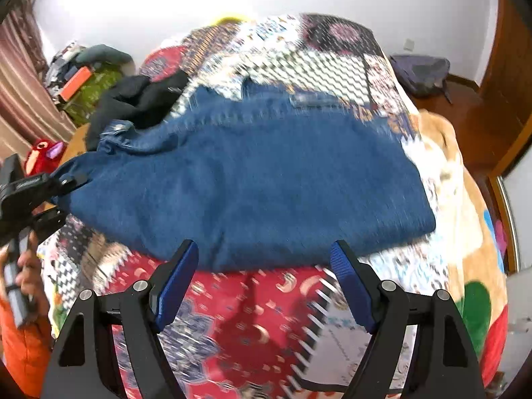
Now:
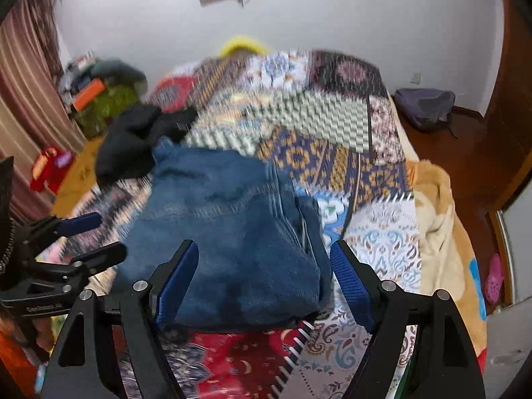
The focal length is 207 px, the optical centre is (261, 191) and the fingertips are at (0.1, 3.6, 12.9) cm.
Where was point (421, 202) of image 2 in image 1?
[430, 146]
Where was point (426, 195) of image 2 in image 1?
[433, 141]
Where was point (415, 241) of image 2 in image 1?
[430, 183]
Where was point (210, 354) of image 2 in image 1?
[218, 324]
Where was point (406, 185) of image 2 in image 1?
[412, 131]
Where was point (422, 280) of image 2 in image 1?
[444, 222]
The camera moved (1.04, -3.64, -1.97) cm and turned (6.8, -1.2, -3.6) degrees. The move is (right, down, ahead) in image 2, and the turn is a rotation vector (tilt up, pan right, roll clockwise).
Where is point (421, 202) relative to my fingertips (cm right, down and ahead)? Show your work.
In image 1: (430, 146)
Lens distortion: too large to triangulate
Estimated depth ~ 21.6 cm
Right of the camera ~ 21.5 cm
Down from the camera ~ 1.4 cm
Offset = (right, down, depth) - fingertips = (21.5, 1.4, 21.6) - (0.1, 3.6, 12.9) = (21.4, -2.2, 8.7) cm
Between the fingers? no
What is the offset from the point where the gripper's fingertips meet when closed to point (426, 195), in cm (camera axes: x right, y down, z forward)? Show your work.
In image 1: (433, 141)
Lens distortion: too large to triangulate
Estimated depth ~ 23.0 cm
Right of the camera ~ 23.9 cm
Down from the camera ~ 0.5 cm
Offset = (right, down, depth) - fingertips = (23.9, 0.5, 23.0) - (0.1, 3.6, 12.9) = (23.8, -3.1, 10.1) cm
Between the fingers? no
